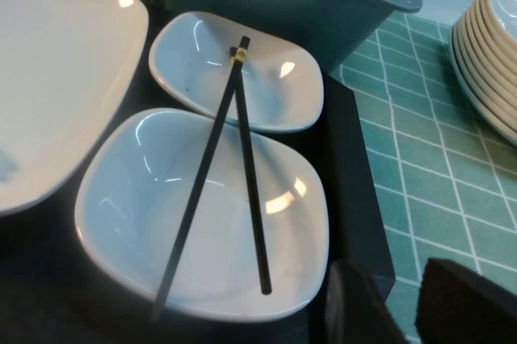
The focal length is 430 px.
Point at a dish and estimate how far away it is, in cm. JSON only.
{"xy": [189, 63], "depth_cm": 32.8}
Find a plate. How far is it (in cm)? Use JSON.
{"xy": [29, 61], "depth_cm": 28.4}
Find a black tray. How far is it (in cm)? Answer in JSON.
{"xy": [15, 288], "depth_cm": 18.7}
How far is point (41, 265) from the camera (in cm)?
19.7
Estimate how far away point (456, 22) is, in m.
0.492
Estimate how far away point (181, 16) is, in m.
0.321
